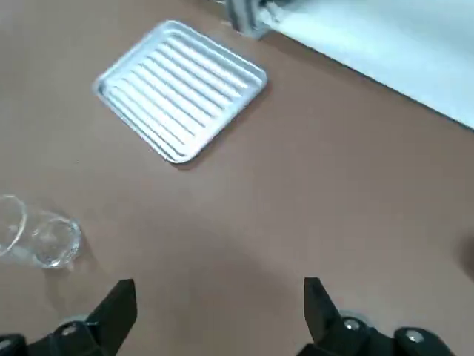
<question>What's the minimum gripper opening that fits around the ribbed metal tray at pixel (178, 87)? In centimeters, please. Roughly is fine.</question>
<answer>Approximately 20 centimeters.</answer>
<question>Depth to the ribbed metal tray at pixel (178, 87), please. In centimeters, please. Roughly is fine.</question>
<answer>Approximately 47 centimeters.</answer>
